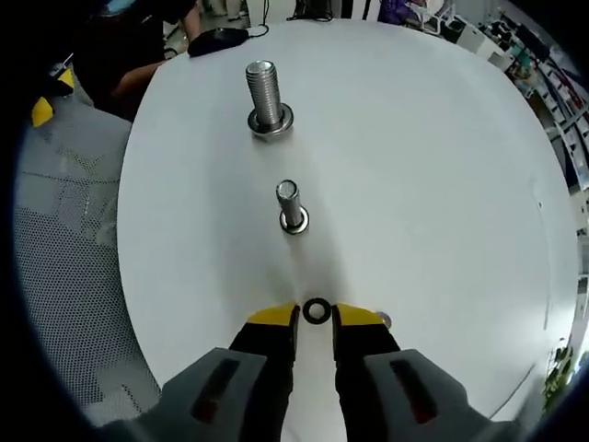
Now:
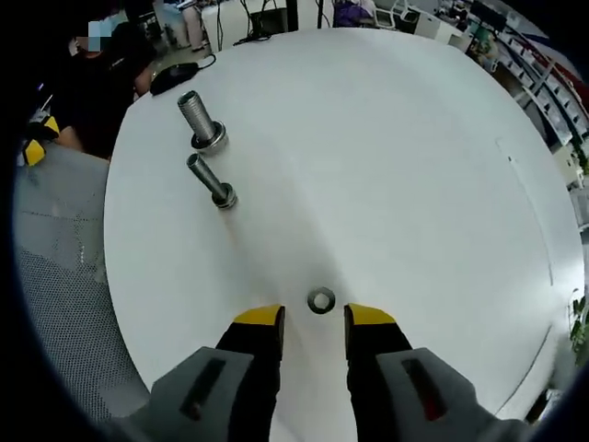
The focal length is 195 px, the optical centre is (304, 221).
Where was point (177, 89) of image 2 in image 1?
[219, 55]
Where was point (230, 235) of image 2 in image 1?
[288, 245]
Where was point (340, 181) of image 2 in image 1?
[409, 205]
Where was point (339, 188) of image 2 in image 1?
[407, 212]
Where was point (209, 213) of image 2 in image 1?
[262, 213]
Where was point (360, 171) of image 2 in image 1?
[427, 198]
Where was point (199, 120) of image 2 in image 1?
[266, 98]
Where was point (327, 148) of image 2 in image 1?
[399, 165]
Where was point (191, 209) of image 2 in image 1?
[239, 204]
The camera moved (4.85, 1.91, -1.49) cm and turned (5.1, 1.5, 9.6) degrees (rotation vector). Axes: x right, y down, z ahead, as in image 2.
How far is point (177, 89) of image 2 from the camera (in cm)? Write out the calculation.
Match in image 1: (219, 55)
Lens distortion: too large to triangulate
Depth by eye ≈ 23.0 cm
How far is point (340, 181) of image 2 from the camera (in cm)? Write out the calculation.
Match in image 1: (409, 205)
Lens distortion: too large to triangulate
Depth by eye ≈ 15.9 cm
